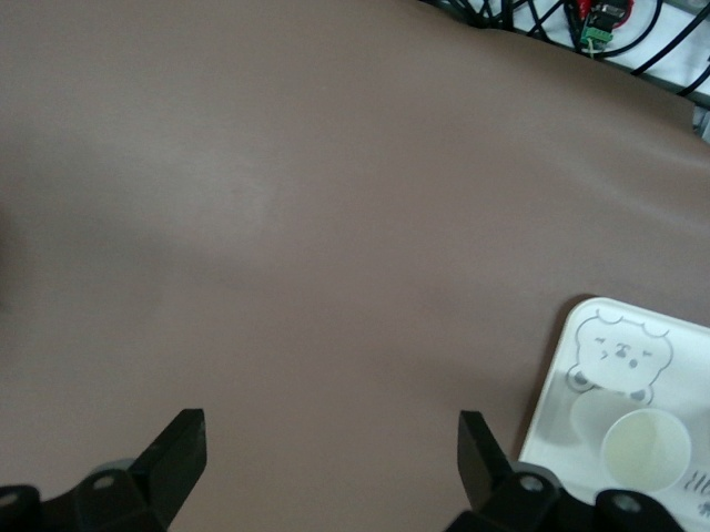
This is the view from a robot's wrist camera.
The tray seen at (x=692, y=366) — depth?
0.443 m.
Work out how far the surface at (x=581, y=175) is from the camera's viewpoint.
0.439 m.
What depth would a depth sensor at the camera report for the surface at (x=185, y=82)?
0.448 m.
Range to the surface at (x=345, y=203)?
0.450 m.
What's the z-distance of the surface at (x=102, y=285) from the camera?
0.464 m.
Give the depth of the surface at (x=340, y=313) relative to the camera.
0.457 m.
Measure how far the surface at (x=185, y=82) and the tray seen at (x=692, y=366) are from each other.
0.606 m.
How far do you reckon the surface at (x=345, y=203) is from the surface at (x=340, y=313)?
0.116 m.
